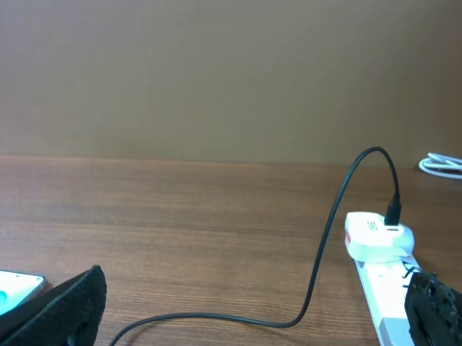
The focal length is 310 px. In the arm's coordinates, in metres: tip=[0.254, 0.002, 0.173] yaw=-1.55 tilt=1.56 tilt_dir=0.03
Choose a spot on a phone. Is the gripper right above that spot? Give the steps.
Phone: at (8, 287)
Where the gripper would land: below the image
Error right in the image ≈ -0.256 m
Error up in the image ≈ 0.164 m
Image right, in the arm's axes = (cos(yaw), sin(yaw)) = (cos(-1.55), sin(-1.55)) = (0.021, -1.000)
Image up, in the arm's axes = (-sin(yaw), cos(yaw)) = (1.000, 0.021)
Move = error right × image right + error up × image up = -0.256 × (0.021, -1.000) + 0.164 × (1.000, 0.021) = (0.159, 0.259) m
New position = tip + move = (0.254, 0.002) + (0.159, 0.259) = (0.413, 0.261) m
Distance to move = √(0.159² + 0.259²) = 0.304 m
Lined up (within 0.02 m)? 0.304 ≥ 0.02, so no
